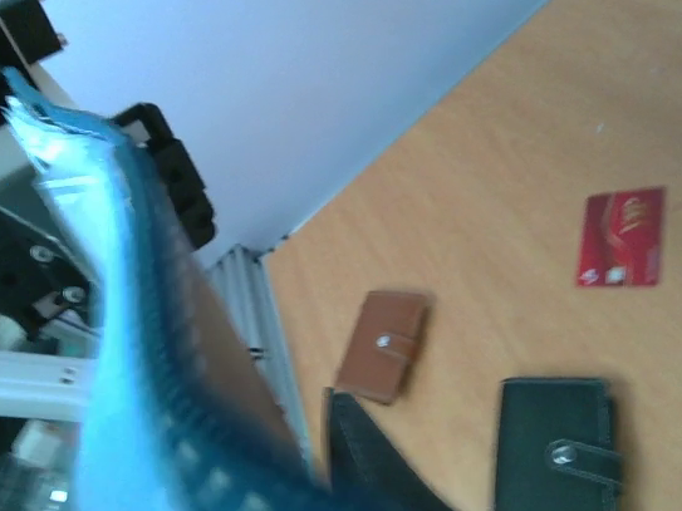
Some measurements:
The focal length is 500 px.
Q1. Horizontal centring check: should the card holder at (558, 475) move left or right, with the camera held still?
A1. left

Q2. For the card holder at (558, 475) to reach the location of the red card at (622, 239), what distances along the camera's left/right, up/down and forward/back are needed? Answer in m.
A2. 0.086 to the right / 0.150 up / 0.064 forward

